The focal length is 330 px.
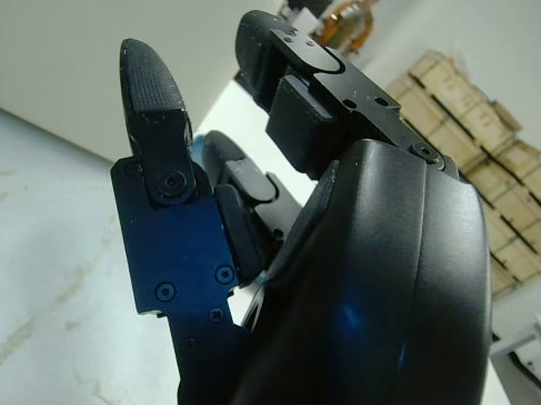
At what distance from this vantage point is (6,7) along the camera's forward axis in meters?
0.185

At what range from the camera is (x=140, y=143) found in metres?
0.078

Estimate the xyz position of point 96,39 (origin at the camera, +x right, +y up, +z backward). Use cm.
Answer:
(-10.9, 10.2, -20.7)

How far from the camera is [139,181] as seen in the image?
0.253ft

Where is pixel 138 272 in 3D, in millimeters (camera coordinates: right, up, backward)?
(-29, -15, -72)

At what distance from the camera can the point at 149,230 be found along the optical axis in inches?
2.92

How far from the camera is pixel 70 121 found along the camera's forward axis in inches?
9.19

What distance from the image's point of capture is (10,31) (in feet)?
0.633

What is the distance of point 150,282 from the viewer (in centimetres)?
7.2

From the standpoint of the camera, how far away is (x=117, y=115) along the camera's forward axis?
239 mm

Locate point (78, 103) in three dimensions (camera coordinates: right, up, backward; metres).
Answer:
(-0.134, 0.069, -0.228)

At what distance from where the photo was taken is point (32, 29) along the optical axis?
0.195 metres
